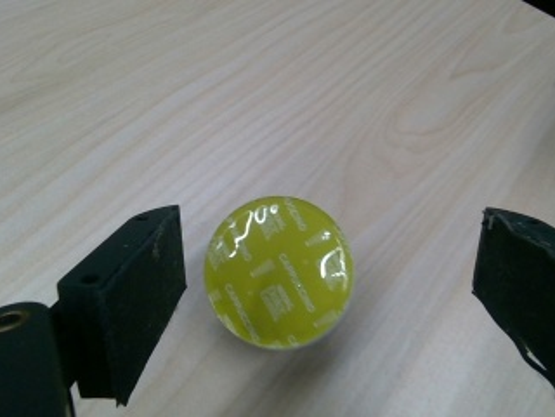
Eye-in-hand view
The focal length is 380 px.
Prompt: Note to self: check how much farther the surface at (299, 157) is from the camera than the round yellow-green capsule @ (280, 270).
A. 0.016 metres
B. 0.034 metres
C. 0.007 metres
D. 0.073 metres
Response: D

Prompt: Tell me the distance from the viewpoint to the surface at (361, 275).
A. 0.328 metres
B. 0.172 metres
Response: B

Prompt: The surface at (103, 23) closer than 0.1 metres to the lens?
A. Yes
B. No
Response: B

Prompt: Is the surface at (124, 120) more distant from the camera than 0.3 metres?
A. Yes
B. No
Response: B

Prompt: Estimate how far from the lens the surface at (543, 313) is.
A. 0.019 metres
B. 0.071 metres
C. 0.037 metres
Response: B

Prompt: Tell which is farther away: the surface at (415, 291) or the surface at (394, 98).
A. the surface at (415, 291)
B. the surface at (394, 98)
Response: B

